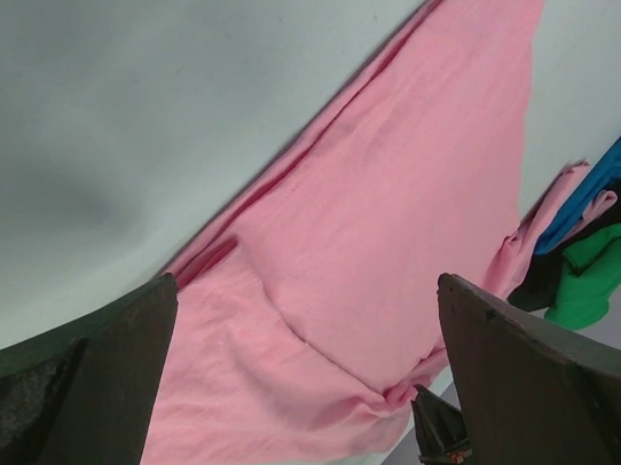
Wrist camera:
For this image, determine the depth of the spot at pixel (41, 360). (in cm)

Approximately 7.9 cm.

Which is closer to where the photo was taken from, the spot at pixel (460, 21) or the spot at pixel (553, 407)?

Going with the spot at pixel (553, 407).

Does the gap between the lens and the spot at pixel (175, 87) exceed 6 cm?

yes

